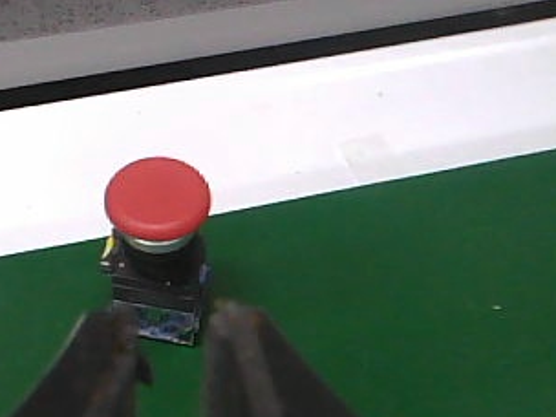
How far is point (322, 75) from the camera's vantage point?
0.57m

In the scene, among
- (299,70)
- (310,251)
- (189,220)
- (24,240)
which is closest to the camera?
(189,220)

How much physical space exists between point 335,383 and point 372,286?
0.162 ft

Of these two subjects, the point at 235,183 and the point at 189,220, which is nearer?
the point at 189,220

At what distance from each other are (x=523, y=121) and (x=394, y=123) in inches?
3.04

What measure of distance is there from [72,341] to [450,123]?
0.47 metres

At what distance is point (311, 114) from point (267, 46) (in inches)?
2.40

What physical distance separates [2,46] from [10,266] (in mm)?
182

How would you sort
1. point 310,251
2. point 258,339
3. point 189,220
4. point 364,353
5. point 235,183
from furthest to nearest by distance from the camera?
point 235,183
point 310,251
point 364,353
point 189,220
point 258,339

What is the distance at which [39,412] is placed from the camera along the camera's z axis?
0.285ft

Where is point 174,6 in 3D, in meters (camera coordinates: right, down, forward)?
(-0.059, -0.117, 0.510)

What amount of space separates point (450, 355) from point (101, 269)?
14.0 centimetres

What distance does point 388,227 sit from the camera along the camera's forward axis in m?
0.41

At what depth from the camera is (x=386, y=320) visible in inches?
14.70

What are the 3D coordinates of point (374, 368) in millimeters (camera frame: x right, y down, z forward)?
(37, 62, 359)

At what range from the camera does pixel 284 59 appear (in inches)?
23.45

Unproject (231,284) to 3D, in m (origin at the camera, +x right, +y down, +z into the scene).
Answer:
(-0.020, 0.032, 0.379)

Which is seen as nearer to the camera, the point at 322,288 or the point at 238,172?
the point at 322,288

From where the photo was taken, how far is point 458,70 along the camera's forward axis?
0.59m

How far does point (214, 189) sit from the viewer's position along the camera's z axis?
50.5 cm

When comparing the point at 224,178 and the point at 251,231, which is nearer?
the point at 251,231

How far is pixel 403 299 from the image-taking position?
0.38 m

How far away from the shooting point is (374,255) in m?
0.40
